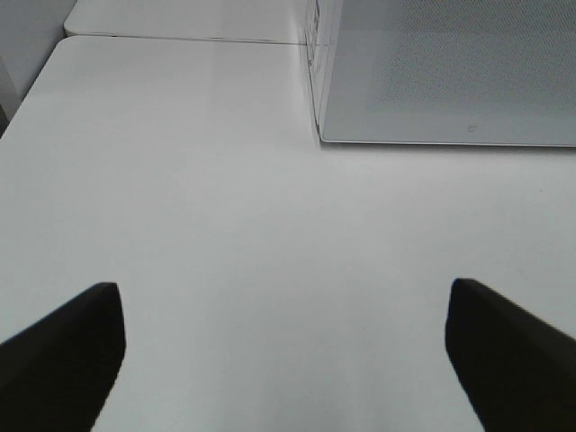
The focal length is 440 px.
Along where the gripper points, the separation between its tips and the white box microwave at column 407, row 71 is 36.4 cm.
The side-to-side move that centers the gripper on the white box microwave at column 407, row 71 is 12.8 cm to the right.
